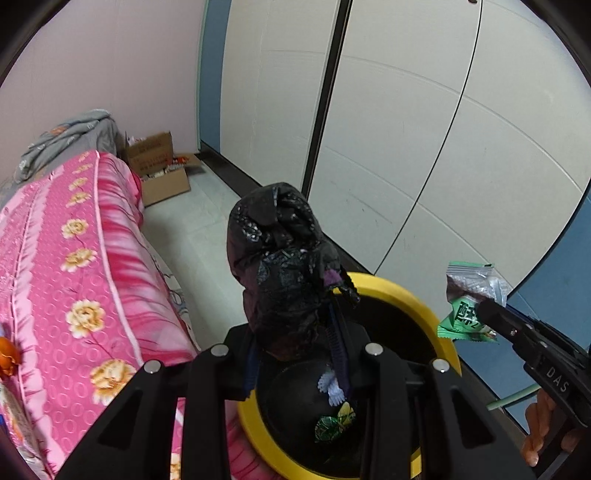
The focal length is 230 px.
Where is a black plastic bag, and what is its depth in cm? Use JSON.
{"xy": [288, 267], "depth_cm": 8.7}
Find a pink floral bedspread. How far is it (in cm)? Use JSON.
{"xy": [105, 272], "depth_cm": 20.0}
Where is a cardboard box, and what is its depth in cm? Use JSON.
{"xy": [150, 156], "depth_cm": 103.6}
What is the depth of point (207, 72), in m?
1.00
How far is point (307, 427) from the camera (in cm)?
33.0
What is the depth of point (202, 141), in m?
1.42
